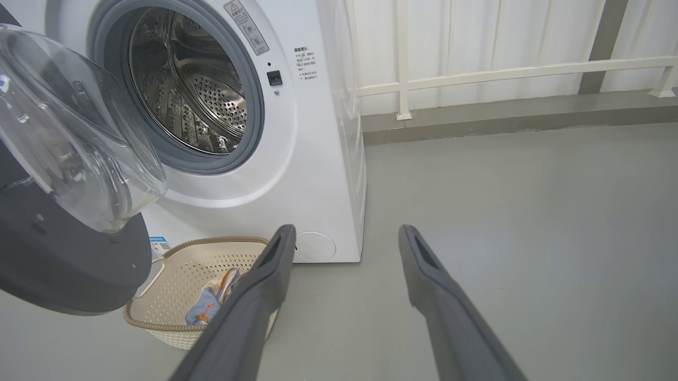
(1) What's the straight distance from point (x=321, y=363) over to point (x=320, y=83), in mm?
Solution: 492 mm.
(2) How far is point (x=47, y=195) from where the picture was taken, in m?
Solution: 0.251 m.
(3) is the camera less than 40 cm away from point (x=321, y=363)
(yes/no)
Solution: No.
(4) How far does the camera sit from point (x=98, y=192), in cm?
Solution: 30.2 cm.
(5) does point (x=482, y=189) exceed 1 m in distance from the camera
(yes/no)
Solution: No.
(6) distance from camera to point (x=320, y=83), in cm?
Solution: 41.1 cm.
